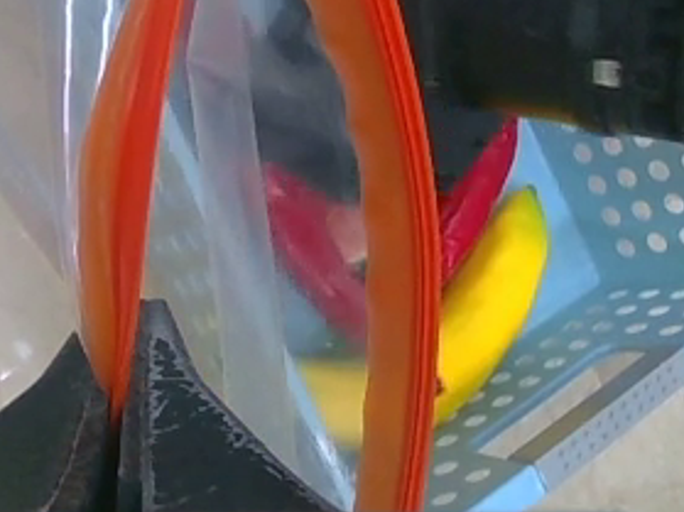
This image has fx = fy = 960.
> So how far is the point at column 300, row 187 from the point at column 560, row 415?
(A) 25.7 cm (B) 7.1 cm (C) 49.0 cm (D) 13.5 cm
(D) 13.5 cm
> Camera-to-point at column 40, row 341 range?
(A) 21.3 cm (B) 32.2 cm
(B) 32.2 cm
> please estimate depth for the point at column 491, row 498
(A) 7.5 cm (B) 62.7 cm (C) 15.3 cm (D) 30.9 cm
(D) 30.9 cm
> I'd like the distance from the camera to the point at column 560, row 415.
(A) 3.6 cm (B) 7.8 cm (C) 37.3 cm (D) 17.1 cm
(C) 37.3 cm
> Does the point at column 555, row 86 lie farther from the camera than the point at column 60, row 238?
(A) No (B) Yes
(A) No
